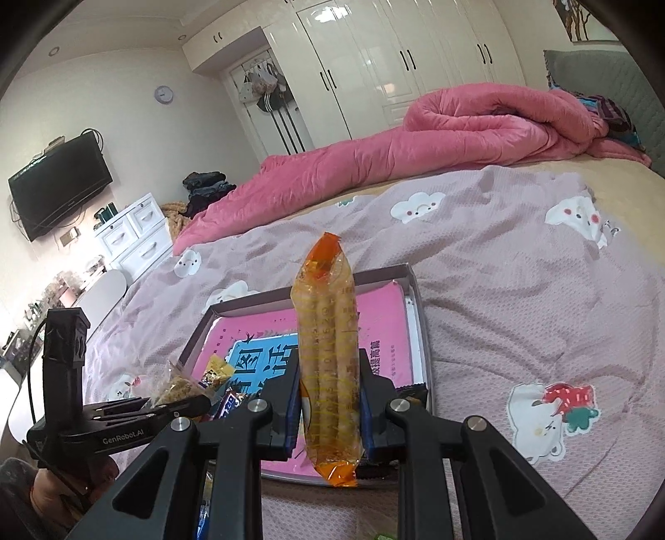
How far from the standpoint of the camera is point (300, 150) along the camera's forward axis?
9.857 ft

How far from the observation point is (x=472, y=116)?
59.4cm

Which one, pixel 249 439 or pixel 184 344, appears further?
pixel 184 344

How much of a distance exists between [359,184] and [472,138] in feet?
1.153

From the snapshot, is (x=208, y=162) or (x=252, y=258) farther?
(x=208, y=162)

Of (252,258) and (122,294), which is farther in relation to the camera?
(122,294)

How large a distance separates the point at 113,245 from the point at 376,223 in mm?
1521

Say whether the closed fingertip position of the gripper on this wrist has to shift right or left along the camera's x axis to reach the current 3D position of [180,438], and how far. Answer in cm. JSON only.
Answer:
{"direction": "left", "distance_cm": 4.7}

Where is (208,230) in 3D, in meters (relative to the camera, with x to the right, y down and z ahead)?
(-0.374, -0.185, 0.711)

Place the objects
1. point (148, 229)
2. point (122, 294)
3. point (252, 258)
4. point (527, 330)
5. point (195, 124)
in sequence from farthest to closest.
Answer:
point (195, 124) > point (148, 229) > point (122, 294) > point (252, 258) > point (527, 330)

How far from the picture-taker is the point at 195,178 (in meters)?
1.948

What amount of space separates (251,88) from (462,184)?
3.348m

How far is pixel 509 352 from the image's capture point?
17.8cm

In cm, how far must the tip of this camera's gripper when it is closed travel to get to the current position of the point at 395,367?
11.1

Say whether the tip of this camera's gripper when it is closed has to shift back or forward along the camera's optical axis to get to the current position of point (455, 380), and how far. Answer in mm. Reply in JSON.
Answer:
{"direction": "forward", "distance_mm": 58}

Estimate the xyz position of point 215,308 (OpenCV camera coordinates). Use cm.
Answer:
(-18.0, 2.8, 37.5)

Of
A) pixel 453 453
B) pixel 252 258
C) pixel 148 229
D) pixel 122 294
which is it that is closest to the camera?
pixel 453 453

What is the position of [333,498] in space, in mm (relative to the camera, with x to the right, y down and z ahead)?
(3, 158, 146)

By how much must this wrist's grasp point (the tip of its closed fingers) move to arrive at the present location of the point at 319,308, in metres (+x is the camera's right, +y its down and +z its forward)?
(-0.005, -0.029, -0.028)

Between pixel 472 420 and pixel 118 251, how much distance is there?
170.5 cm

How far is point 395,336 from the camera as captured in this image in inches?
9.58

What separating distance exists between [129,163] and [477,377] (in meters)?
2.373

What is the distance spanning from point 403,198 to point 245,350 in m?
0.363

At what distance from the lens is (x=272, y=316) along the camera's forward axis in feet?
1.131

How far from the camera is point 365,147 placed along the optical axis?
62.9 centimetres

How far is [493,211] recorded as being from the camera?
319 mm

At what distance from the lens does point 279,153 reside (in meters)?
3.080
